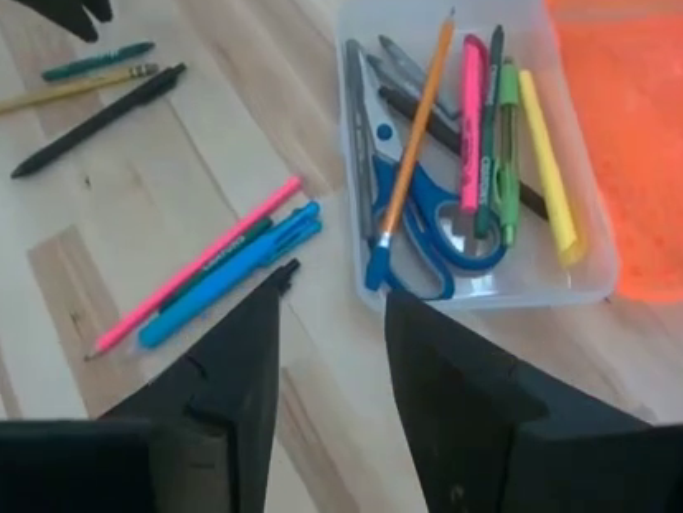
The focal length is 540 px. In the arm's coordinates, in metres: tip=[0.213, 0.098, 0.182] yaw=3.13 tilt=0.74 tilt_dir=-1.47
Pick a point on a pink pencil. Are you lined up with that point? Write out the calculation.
Pink pencil: at (188, 271)
Where the gripper would land if it went straight down: (338, 385)
Gap right in the picture: about -0.089 m
Gap up in the picture: about 0.067 m
Picture right, in the arm's axes = (cos(yaw), sin(yaw)) = (cos(3.13), sin(3.13)) = (-1.000, 0.012)
Picture up, in the arm's axes = (-sin(yaw), cos(yaw)) = (-0.012, -1.000)
Move = gap right * picture right + gap up * picture up = -0.089 * (-1.000, 0.012) + 0.067 * (-0.012, -1.000) = (0.088, -0.068) m
New position = tip + move = (0.213, 0.098) + (0.088, -0.068) = (0.301, 0.030) m
Distance to move = sqrt(0.088^2 + (-0.068)^2) = 0.111 m
Lined up (within 0.02 m)? 0.111 >= 0.02, so no
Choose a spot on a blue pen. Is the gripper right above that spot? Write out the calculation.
Blue pen: at (231, 274)
Where the gripper would land if it went straight down: (338, 385)
Gap right in the picture: about -0.061 m
Gap up in the picture: about 0.063 m
Picture right, in the arm's axes = (cos(yaw), sin(yaw)) = (cos(3.13), sin(3.13)) = (-1.000, 0.012)
Picture up, in the arm's axes = (-sin(yaw), cos(yaw)) = (-0.012, -1.000)
Move = gap right * picture right + gap up * picture up = -0.061 * (-1.000, 0.012) + 0.063 * (-0.012, -1.000) = (0.060, -0.064) m
New position = tip + move = (0.213, 0.098) + (0.060, -0.064) = (0.273, 0.034) m
Distance to move = sqrt(0.060^2 + (-0.064)^2) = 0.088 m
Lined up (within 0.02 m)? 0.088 >= 0.02, so no
